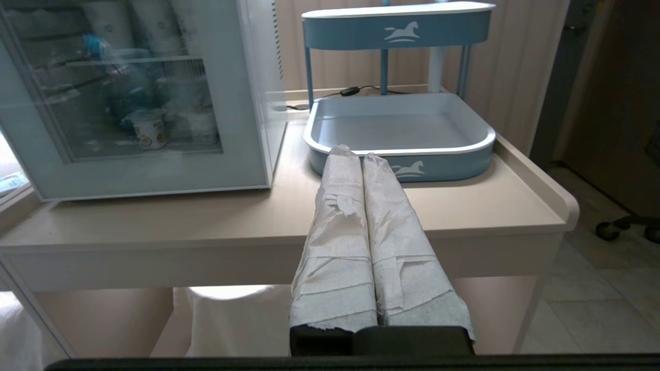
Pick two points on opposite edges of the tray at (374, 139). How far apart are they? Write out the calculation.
True span ~ 32.9 cm
Endpoints: (306, 142), (495, 134)
Span in pixels = sqrt((495 - 306)**2 + (142 - 134)**2) = 189 px
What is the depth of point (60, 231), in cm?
49.4
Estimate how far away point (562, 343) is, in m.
1.281
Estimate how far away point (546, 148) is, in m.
2.264
